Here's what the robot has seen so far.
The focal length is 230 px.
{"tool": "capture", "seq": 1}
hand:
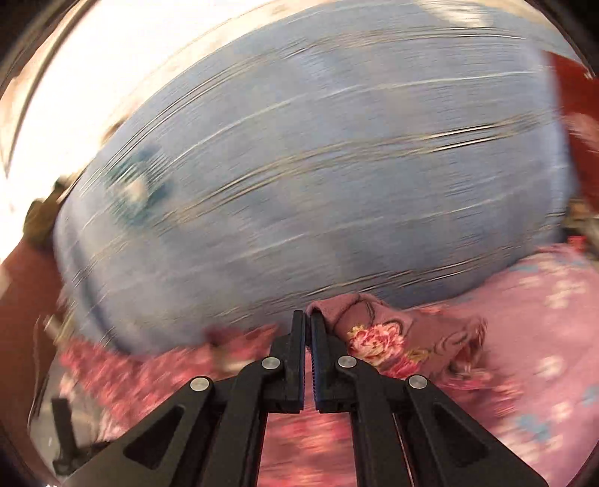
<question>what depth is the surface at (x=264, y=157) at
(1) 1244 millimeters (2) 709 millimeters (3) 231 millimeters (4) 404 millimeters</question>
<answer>3</answer>
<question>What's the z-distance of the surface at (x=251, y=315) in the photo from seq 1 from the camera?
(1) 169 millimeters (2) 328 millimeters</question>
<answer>2</answer>
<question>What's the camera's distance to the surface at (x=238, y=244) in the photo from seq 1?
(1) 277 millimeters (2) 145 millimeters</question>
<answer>1</answer>
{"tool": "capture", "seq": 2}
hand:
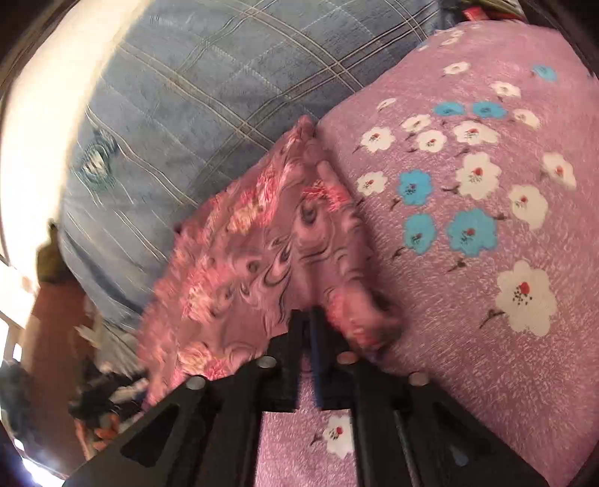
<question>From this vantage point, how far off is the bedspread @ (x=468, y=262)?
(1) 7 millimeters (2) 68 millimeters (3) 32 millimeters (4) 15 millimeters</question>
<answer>2</answer>
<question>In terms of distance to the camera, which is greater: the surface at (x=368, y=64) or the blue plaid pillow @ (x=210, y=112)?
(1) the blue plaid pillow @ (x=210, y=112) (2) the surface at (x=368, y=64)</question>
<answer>1</answer>
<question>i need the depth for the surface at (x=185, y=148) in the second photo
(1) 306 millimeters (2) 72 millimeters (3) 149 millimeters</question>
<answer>1</answer>
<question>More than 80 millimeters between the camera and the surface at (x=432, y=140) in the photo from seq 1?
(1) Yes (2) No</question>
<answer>1</answer>
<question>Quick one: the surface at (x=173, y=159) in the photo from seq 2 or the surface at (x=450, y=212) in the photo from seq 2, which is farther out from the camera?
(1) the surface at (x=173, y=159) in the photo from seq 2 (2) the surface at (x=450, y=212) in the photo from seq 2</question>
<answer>1</answer>
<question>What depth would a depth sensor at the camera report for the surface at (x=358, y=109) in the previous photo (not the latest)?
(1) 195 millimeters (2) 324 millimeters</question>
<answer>1</answer>
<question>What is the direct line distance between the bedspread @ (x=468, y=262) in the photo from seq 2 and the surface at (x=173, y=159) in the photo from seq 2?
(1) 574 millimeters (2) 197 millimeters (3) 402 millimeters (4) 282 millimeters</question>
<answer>3</answer>
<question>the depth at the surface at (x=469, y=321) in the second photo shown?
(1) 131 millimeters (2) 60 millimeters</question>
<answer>2</answer>
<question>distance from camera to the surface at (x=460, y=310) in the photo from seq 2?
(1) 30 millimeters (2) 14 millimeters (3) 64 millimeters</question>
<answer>3</answer>
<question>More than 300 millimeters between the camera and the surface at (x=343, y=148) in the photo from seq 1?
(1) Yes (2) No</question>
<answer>2</answer>
